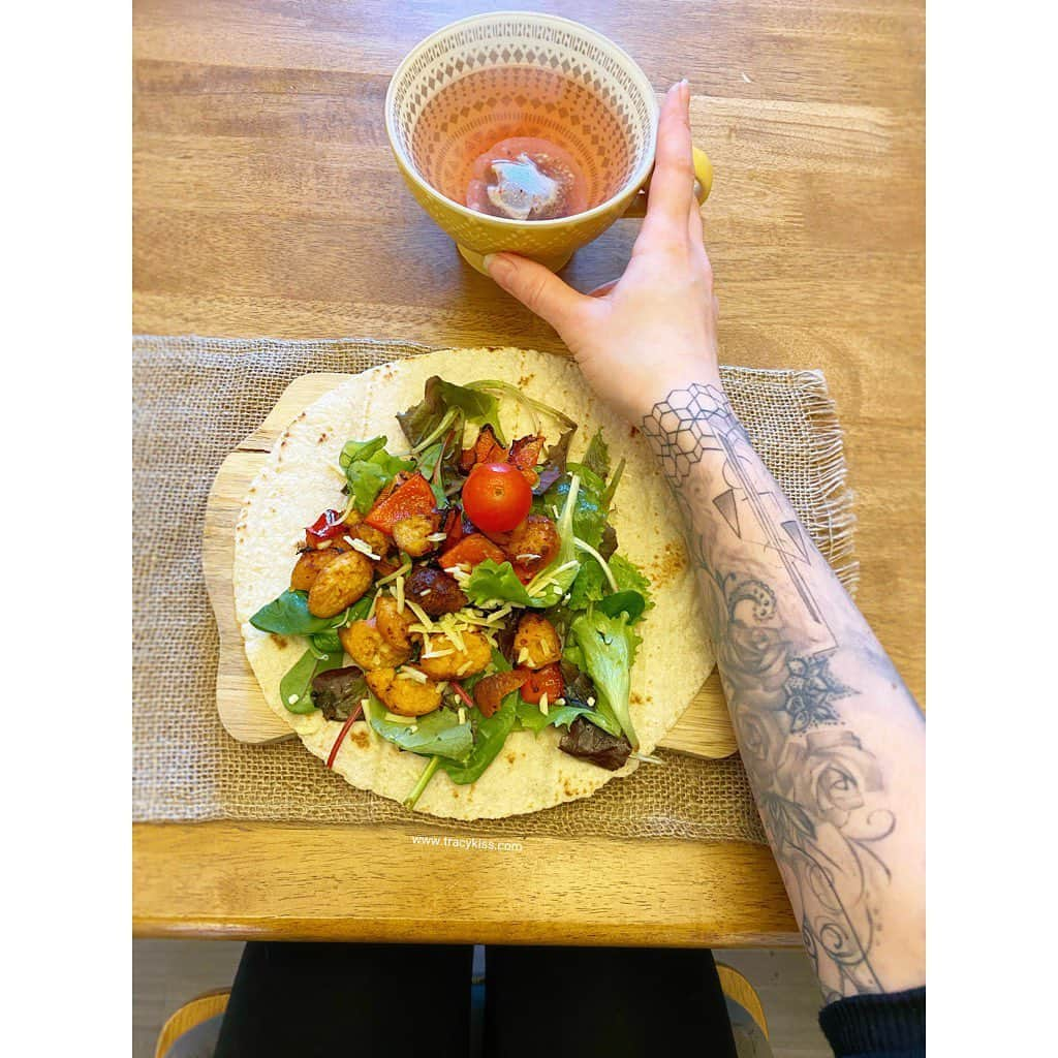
When you look at this picture and think about how far things are from the camera, which would you say is nearer, the spot at 784,284 or the cherry tomato near 496,496? Reply in plain English.
Between the cherry tomato near 496,496 and the spot at 784,284, the nearer to the camera turns out to be the cherry tomato near 496,496.
please estimate depth for the flour tortilla wrap
Reply in plain English.
Measured from the camera, the flour tortilla wrap is 56.4 cm away.
Is the burlap placemat more than 26 cm from where the picture was taken? (Y/N)
Y
How far is the burlap placemat near 185,627 from the flour tortilla wrap near 635,535? Reply in plain English.
The Euclidean distance from the burlap placemat near 185,627 to the flour tortilla wrap near 635,535 measures 23.4 cm.
